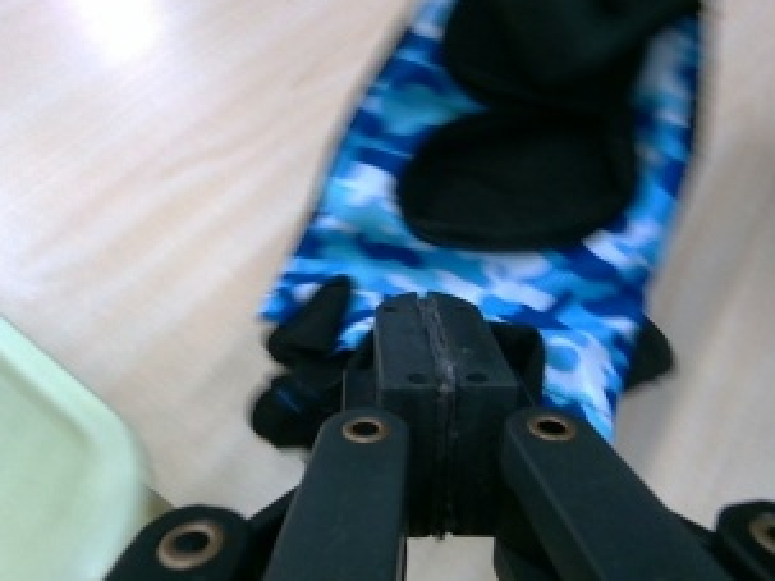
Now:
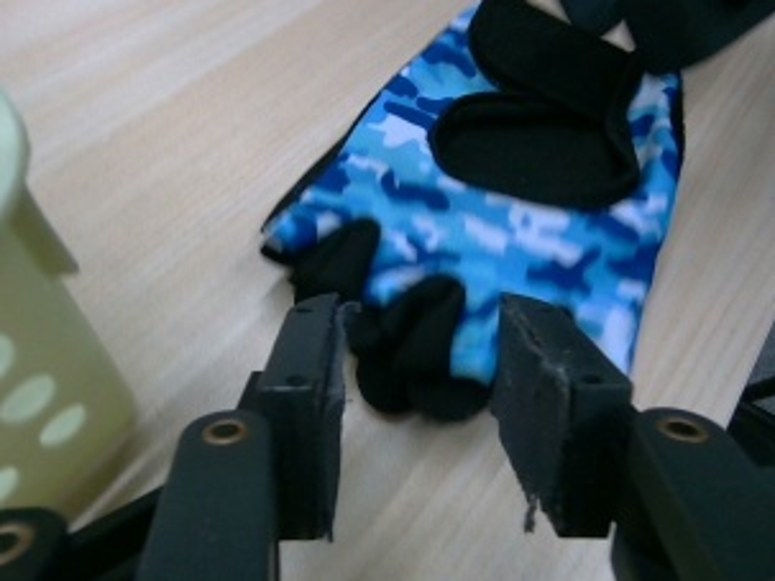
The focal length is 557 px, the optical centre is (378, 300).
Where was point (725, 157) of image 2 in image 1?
[744, 270]
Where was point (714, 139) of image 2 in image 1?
[733, 252]
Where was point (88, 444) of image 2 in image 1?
out of view
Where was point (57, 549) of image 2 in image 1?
on the gripper
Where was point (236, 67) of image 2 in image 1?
[286, 237]
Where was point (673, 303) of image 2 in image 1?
[705, 430]
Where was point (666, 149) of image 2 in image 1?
moved
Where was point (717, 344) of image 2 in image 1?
[752, 470]
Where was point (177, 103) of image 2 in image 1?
[239, 278]
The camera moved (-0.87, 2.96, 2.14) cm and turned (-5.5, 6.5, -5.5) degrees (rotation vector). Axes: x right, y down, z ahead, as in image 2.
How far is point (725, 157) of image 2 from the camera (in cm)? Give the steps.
Match in image 1: (744, 270)
Lens distortion: small
With the camera's turn undone = (744, 270) rotated by (5.5, -6.5, 5.5) degrees = (665, 250)
Shift in y = 250 − 157 = 93 px
Pixels from centre = 250 − 300 = -50 px
Depth = (focal length × move down − pixels from centre × move ahead) / shift = (557 × 2.96 − (-50) × 2.14) / 93 = (1648.72 − (-107)) / 93 = 1755.72 / 93 = 18.9 cm
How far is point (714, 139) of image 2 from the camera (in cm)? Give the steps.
Match in image 1: (733, 252)
Lens distortion: small
With the camera's turn undone = (733, 252) rotated by (5.5, -6.5, 5.5) degrees = (658, 232)
Shift in y = 232 − 139 = 93 px
Pixels from centre = 232 − 300 = -68 px
Depth = (focal length × move down − pixels from centre × move ahead) / shift = (557 × 2.96 − (-68) × 2.14) / 93 = (1648.72 − (-145.52)) / 93 = 1794.24 / 93 = 19.3 cm
